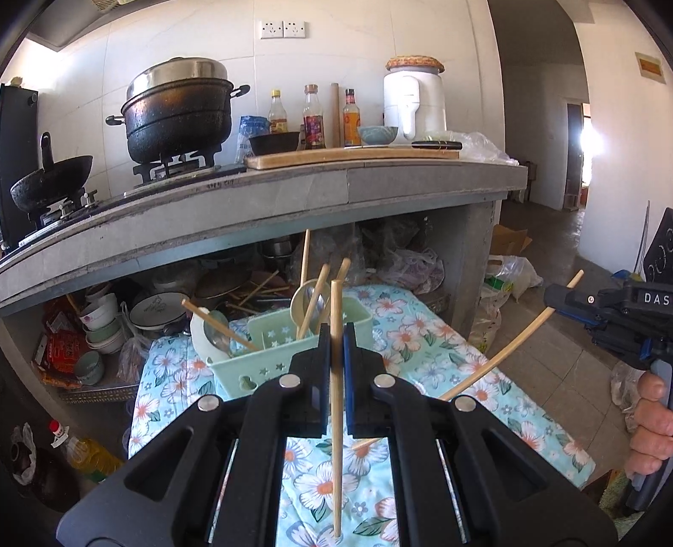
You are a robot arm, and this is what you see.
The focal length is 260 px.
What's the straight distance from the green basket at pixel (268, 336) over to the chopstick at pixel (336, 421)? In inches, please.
The estimated distance from the chopstick at pixel (336, 421) to the green basket at pixel (268, 336) is 8.2 in.

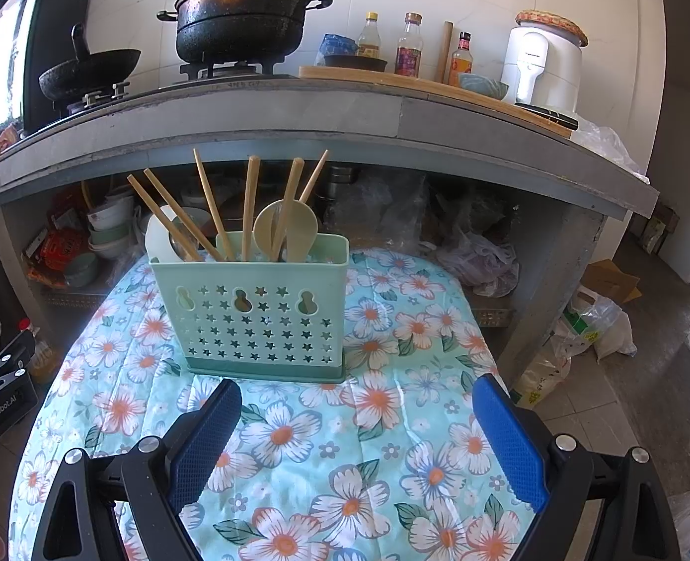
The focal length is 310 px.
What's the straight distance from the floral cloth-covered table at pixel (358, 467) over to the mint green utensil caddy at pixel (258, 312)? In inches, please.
The estimated distance from the mint green utensil caddy at pixel (258, 312) to the floral cloth-covered table at pixel (358, 467) is 6.5 in.

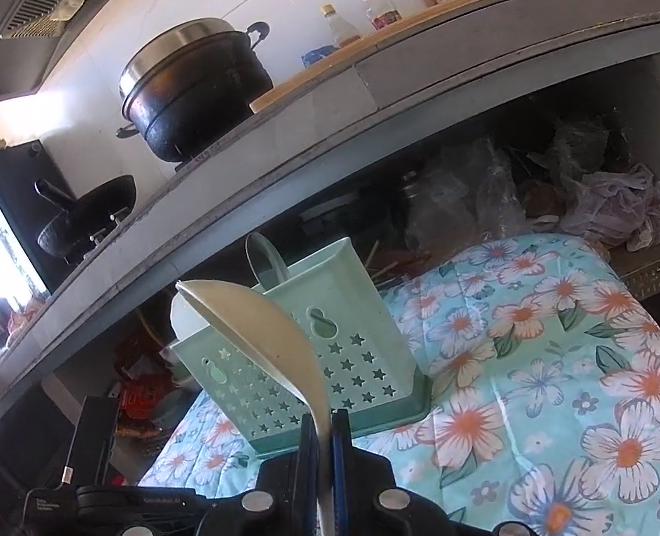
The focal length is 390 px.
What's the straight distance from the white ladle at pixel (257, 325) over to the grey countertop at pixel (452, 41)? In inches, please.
The estimated distance from the grey countertop at pixel (452, 41) to the white ladle at pixel (257, 325) is 14.3 in.

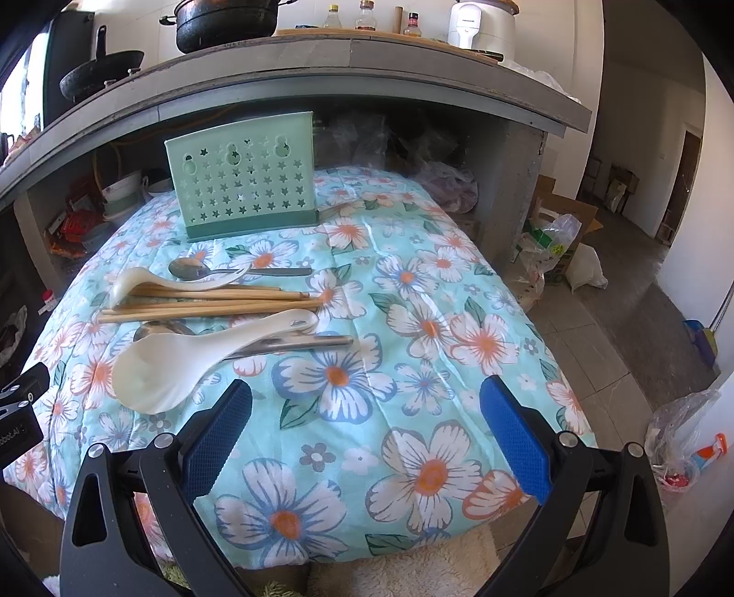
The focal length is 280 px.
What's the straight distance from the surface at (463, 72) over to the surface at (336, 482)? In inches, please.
The estimated distance from the surface at (336, 482) to the surface at (463, 72) is 23.7 in.

